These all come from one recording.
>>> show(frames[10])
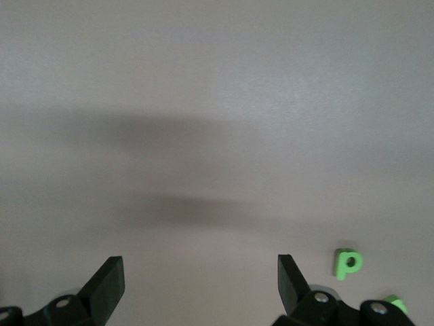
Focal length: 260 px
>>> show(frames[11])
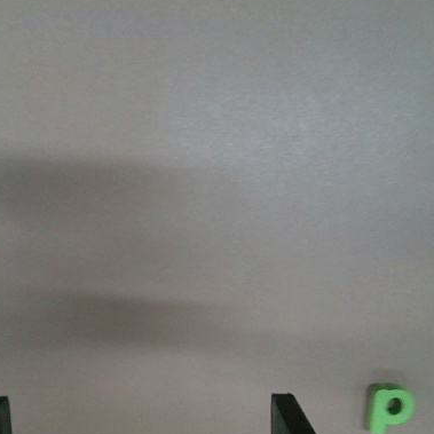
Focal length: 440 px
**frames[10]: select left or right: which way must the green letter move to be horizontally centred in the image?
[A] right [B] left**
[B] left

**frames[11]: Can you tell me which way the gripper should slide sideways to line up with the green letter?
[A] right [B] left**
[A] right

